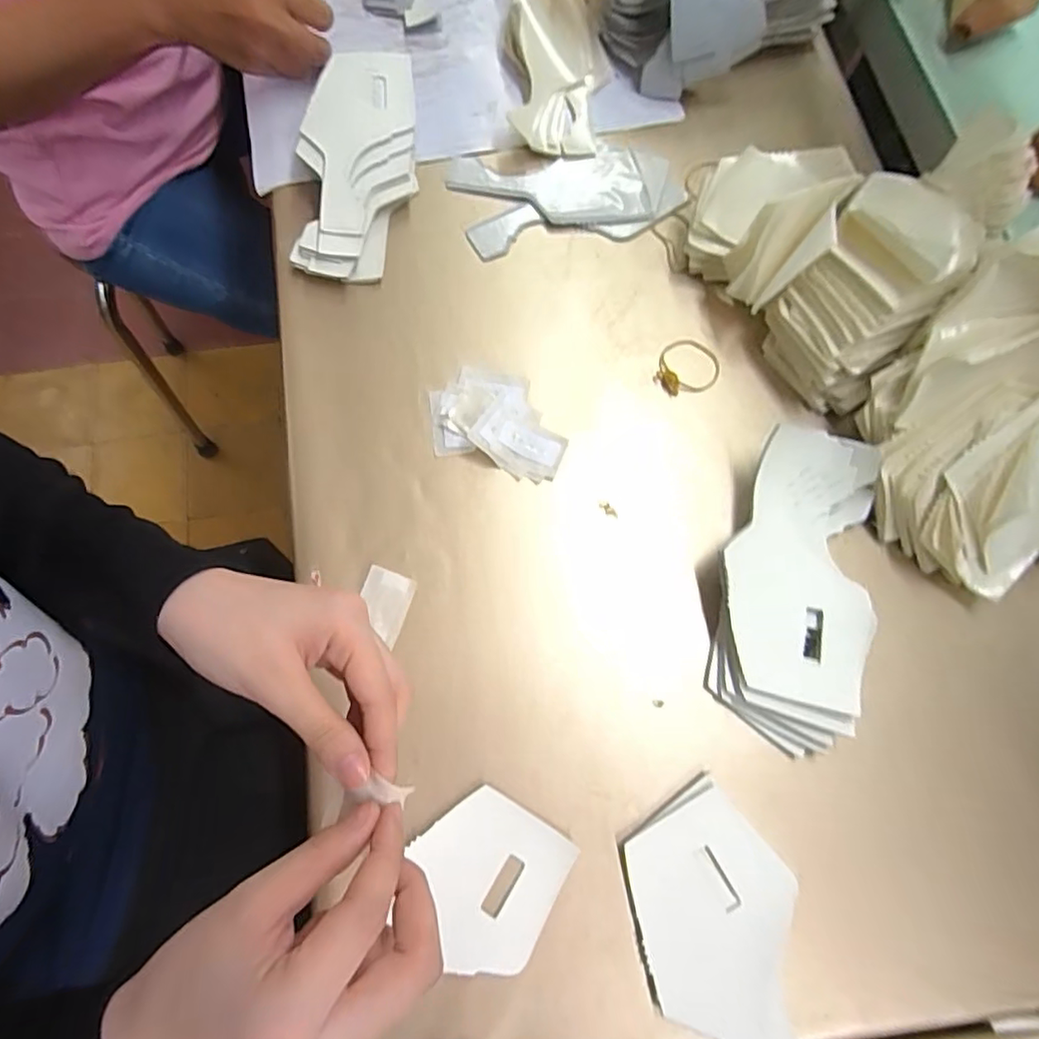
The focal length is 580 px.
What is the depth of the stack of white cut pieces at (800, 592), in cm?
38.4
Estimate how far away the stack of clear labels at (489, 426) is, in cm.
43.3
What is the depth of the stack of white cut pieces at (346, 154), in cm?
49.1
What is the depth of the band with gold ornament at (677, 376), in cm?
44.7
